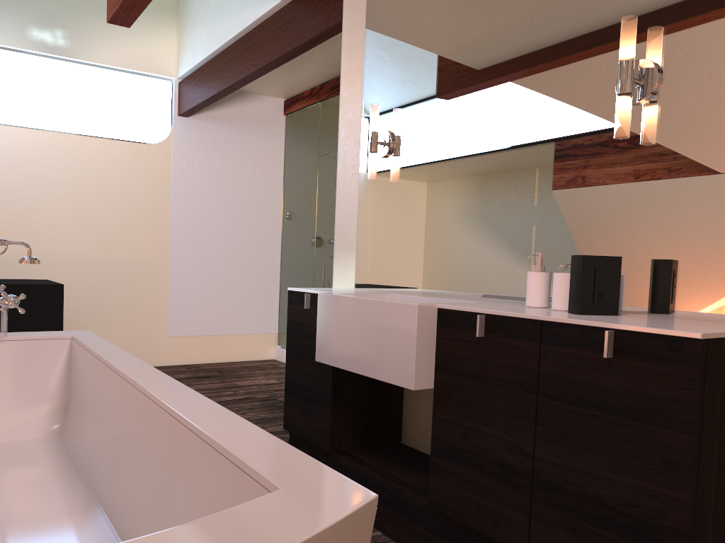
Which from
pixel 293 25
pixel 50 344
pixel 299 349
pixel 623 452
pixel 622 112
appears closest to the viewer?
pixel 623 452

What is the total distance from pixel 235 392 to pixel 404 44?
2.80m

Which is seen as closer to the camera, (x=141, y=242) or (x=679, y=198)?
(x=679, y=198)

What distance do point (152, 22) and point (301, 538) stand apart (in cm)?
561

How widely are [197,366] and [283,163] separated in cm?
209

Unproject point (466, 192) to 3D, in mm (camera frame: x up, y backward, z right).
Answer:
(394, -2376, 396)

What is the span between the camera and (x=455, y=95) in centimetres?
245

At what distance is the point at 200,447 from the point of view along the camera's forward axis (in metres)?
1.15

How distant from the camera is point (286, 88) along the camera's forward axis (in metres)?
5.68

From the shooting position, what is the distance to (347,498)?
2.76ft

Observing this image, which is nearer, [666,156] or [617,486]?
[617,486]

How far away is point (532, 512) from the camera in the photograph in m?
1.66

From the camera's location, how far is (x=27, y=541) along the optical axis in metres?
1.48

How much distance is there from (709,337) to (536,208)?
2.96ft

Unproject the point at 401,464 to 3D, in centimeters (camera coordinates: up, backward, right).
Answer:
(-65, -241, 15)

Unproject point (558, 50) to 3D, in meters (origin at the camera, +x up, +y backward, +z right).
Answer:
(0.80, -2.04, 0.64)

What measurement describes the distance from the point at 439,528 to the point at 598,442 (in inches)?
28.9

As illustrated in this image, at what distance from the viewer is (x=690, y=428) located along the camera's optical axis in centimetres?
129

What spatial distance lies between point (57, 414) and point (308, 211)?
11.7ft

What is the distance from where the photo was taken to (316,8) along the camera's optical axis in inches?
136

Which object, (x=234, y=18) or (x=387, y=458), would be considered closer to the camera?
(x=387, y=458)

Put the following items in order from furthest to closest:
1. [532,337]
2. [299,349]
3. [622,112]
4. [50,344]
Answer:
1. [299,349]
2. [50,344]
3. [622,112]
4. [532,337]

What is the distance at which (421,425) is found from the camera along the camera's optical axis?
2.63m
